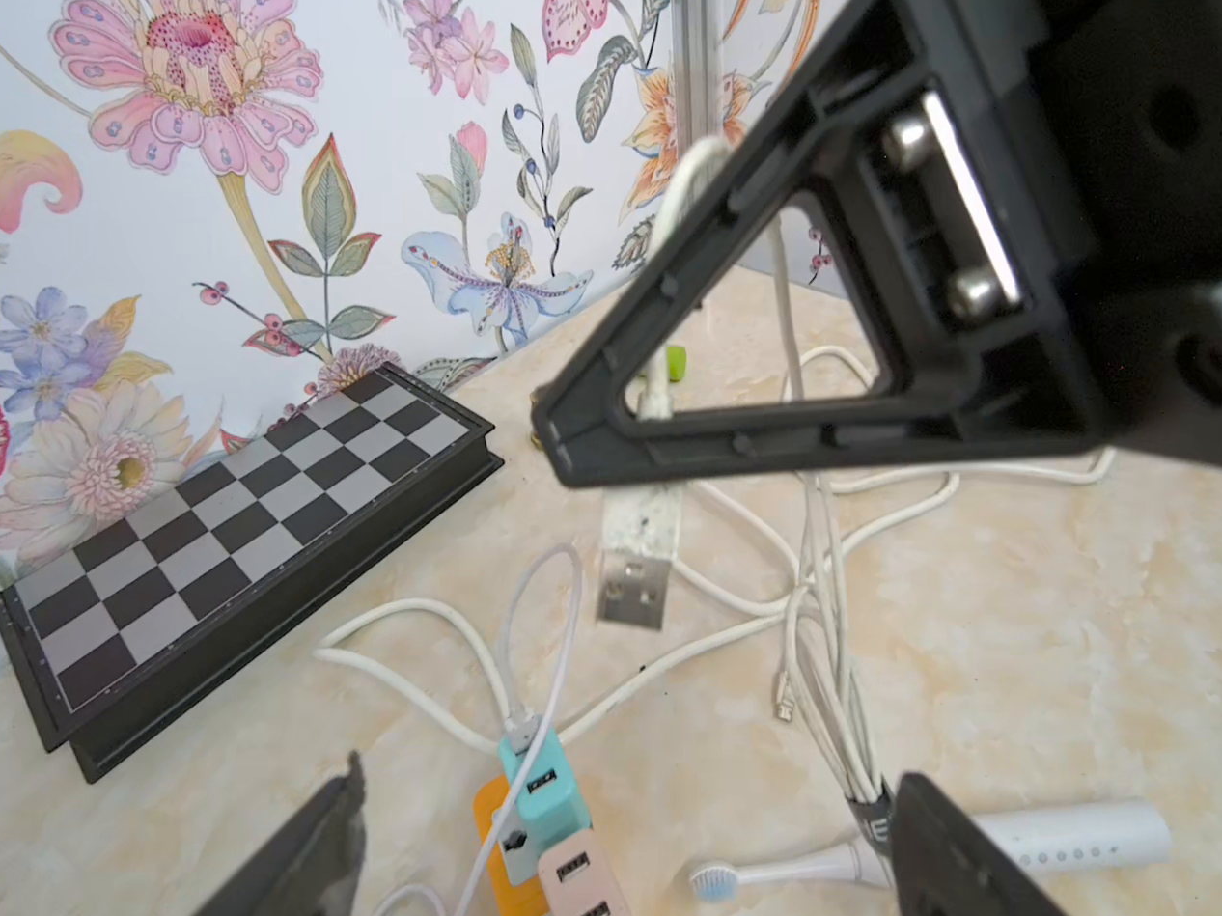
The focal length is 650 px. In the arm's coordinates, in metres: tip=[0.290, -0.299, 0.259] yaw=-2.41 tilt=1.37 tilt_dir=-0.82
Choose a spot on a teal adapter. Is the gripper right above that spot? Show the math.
Teal adapter: at (541, 785)
Where the gripper would land: below the picture
Offset right in the picture ≈ -0.053 m
Offset up in the picture ≈ 0.086 m
Picture right, in the arm's axes = (cos(yaw), sin(yaw)) = (cos(-2.41), sin(-2.41)) = (-0.744, -0.668)
Picture up, in the arm's axes = (-sin(yaw), cos(yaw)) = (0.668, -0.744)
Move = offset right × picture right + offset up × picture up = -0.053 × (-0.744, -0.668) + 0.086 × (0.668, -0.744) = (0.097, -0.029) m
Goal = tip + move = (0.290, -0.299) + (0.097, -0.029) = (0.387, -0.328) m
Length of the move = √(0.097² + (-0.029)²) = 0.101 m
Lined up (within 0.02 m)? 0.101 ≥ 0.02, so no
